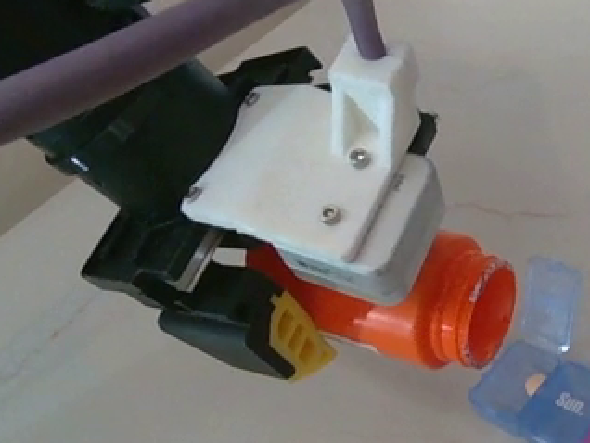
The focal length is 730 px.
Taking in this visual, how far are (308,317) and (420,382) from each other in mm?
109

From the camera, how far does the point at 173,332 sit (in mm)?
274

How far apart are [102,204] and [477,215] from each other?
0.36 meters

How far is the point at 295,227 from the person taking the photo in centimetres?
21.0

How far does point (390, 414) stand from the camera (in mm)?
348

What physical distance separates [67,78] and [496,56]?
20.41 inches

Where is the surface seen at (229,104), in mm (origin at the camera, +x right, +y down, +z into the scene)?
(-21, -39, 251)

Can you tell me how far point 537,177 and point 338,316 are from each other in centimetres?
22.1

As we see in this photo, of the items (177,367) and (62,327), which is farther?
(62,327)

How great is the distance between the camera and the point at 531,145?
0.46 m

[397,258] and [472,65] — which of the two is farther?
[472,65]

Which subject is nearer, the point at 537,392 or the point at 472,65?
the point at 537,392

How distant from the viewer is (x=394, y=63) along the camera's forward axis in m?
0.20

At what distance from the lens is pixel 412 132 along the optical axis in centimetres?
21.4

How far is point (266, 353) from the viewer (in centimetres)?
26.3

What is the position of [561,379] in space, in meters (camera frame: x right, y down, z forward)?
(0.112, 0.066, 0.293)

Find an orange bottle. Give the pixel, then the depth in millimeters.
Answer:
(435,308), 252 millimeters

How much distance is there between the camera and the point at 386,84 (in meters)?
0.20
